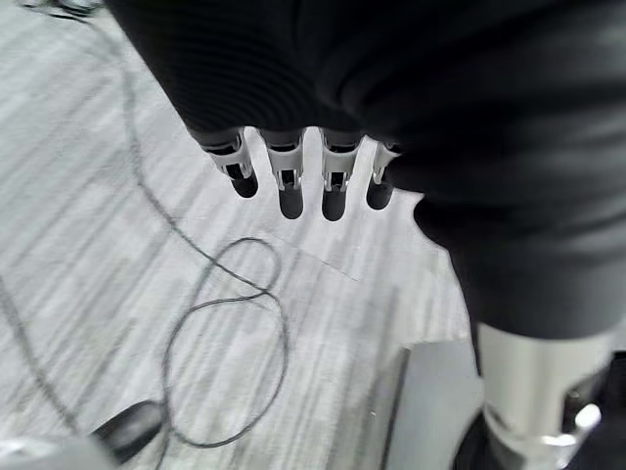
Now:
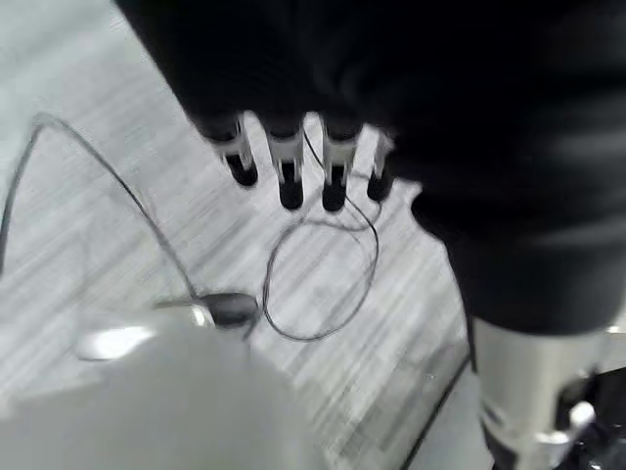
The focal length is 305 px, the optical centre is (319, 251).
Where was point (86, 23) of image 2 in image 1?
out of view
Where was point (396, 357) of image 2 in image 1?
[336, 411]
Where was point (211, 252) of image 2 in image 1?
[90, 388]
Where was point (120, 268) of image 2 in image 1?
out of view
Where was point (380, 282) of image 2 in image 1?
[298, 340]
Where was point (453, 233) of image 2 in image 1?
on the gripper
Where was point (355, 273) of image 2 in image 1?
[270, 341]
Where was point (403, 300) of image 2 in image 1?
[325, 349]
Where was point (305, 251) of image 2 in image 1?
[206, 341]
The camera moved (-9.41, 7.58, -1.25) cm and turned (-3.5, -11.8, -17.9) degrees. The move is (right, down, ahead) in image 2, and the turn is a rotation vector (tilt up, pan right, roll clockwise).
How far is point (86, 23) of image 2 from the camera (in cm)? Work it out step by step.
Same point in image 1: out of view, so can't triangulate
Estimated depth ≈ 56.5 cm
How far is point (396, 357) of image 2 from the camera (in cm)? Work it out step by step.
Same point in image 1: (336, 411)
Lens distortion: small
With the camera's turn undone = (336, 411) rotated by (3.5, 11.8, 17.9) degrees = (351, 398)
Parallax in x = 351 − 396 = -45 px
Pixels from centre = 351 − 319 = 32 px
Depth = (focal length × move right − pixels from centre × move ahead) / parallax = (305 × (-9.41) − 32 × (-1.25)) / (-45) = (-2870.05 − (-40)) / (-45) = -2830.05 / (-45) = 62.9 cm
